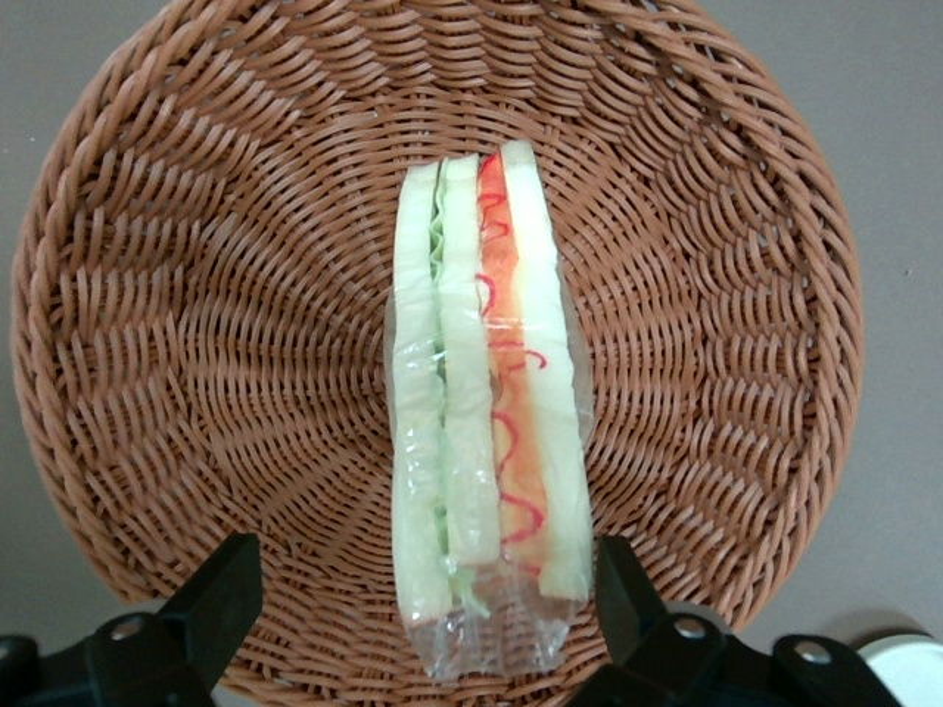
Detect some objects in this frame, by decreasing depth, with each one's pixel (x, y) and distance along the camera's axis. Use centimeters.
1. brown wicker basket: [202, 267], 23.5 cm
2. wrapped sandwich: [489, 402], 14.8 cm

